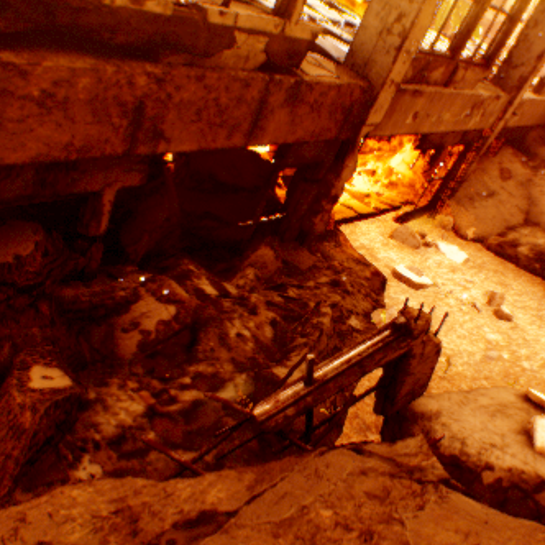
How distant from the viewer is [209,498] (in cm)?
280

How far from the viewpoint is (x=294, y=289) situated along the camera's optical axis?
20.8 ft

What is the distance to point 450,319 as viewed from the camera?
24.2 feet

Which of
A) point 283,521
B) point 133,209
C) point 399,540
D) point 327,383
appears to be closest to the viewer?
point 399,540

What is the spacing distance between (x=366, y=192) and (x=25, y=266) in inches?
313

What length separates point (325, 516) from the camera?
262cm

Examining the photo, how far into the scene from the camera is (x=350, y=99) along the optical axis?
5.64m

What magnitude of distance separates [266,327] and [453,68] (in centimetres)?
461

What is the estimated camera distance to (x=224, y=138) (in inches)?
184

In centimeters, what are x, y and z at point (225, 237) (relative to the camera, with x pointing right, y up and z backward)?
(-56, 44, -693)

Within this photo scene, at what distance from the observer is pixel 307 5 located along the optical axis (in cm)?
796

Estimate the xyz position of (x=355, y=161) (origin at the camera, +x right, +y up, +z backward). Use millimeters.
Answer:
(1066, 1371, -6530)

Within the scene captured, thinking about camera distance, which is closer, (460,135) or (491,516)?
(491,516)

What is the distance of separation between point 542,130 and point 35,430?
43.0 feet

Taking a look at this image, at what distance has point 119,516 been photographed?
2758 mm

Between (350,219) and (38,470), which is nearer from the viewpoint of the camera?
(38,470)

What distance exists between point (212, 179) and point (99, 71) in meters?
4.18

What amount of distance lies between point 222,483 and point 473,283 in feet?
23.0

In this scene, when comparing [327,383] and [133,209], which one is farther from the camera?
[133,209]

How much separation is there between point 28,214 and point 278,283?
2681 mm

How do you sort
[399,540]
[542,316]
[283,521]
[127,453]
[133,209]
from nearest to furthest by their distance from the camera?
[399,540] → [283,521] → [127,453] → [133,209] → [542,316]

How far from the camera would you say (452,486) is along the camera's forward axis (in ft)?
8.84

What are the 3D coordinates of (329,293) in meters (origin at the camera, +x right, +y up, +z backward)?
(0.73, -0.26, -6.44)
